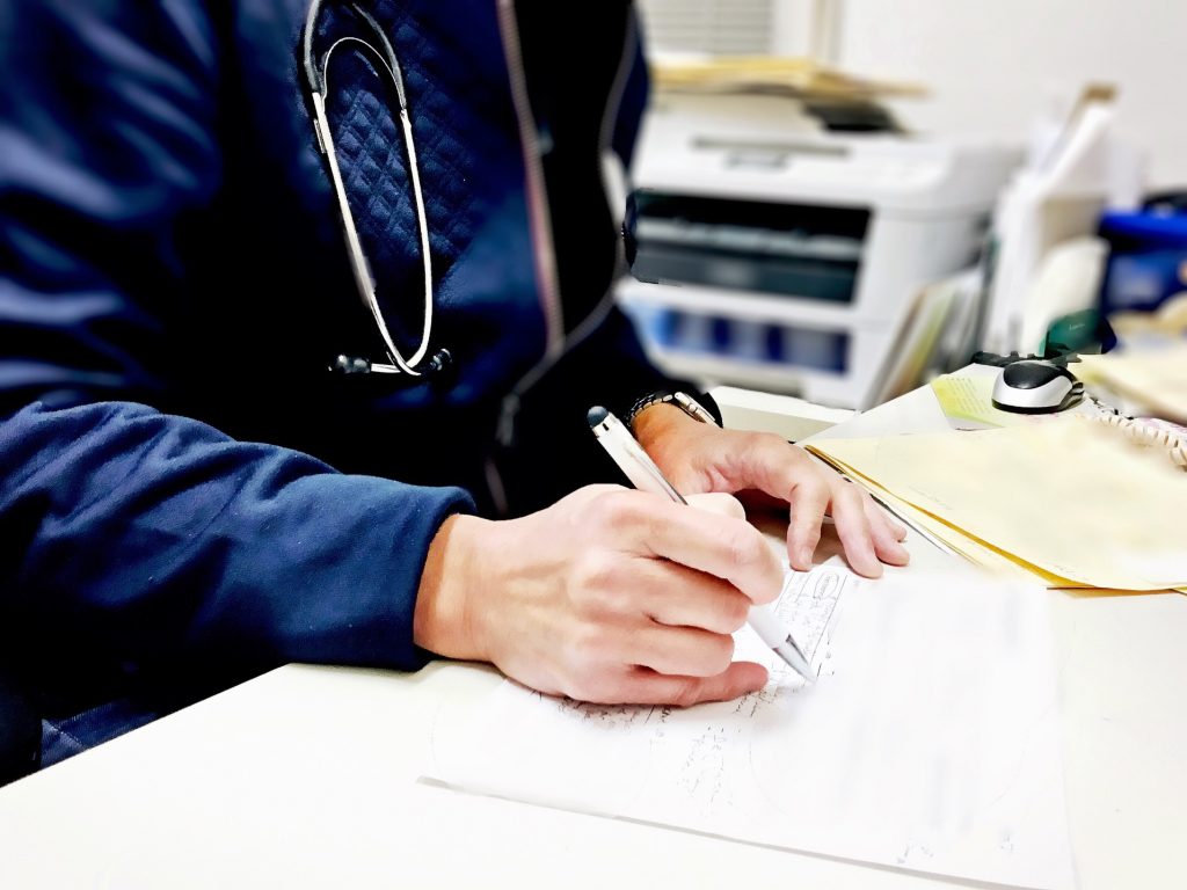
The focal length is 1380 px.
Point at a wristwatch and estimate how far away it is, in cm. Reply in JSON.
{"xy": [670, 399], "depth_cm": 100.9}
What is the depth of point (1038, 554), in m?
1.009
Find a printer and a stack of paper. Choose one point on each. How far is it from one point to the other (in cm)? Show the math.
Printer: at (795, 242), depth ≈ 157.0 cm
Stack of paper: at (771, 78), depth ≈ 139.2 cm
Difference in the image plane ≈ 14.9 cm
Depth difference = 157.0 - 139.2 = 17.8 cm
Straight-line distance = √(difference in the image plane² + depth difference²) = √(14.9² + 17.8²) = 23.2 cm
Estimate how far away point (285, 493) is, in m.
0.880
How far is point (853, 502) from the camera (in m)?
1.035
